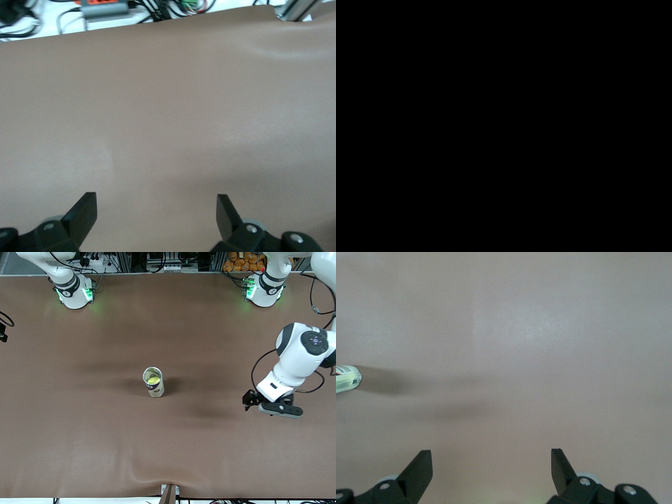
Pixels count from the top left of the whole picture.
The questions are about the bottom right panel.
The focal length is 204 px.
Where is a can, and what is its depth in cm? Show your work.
Location: (348, 378)
Endpoints: (349, 365), (349, 390)
Apparent span = 390 - 365 = 25 px
Actual span ~ 7.0 cm
Distance = focal length * actual span / apparent span = 204 * 7.0 / 25 = 57.1 cm
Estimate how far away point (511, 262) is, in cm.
57.2
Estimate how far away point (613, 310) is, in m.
0.60
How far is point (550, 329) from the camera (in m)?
0.60
